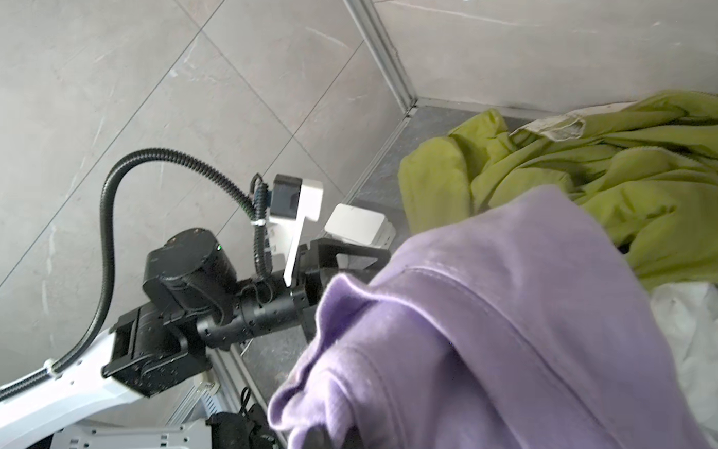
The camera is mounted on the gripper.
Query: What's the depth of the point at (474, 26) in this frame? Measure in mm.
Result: around 644 millimetres
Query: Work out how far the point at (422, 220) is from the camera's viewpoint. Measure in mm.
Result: around 650 millimetres
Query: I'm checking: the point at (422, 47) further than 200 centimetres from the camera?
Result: nope
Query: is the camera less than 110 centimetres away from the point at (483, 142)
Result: yep
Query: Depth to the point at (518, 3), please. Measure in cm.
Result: around 56.1 centimetres
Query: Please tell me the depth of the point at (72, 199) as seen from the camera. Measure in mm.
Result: around 558 millimetres
